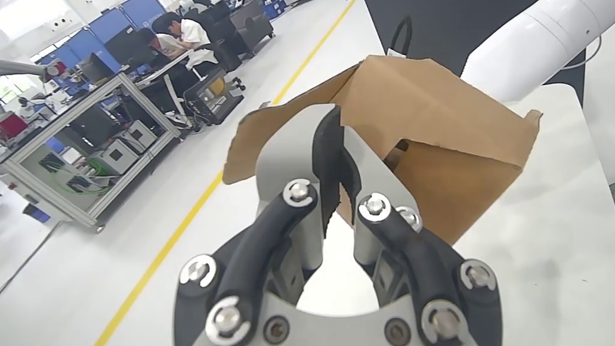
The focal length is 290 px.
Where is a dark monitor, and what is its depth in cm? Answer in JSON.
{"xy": [127, 46], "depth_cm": 270.0}
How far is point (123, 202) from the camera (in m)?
2.618
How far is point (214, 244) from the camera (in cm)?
166.5
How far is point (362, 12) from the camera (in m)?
3.720
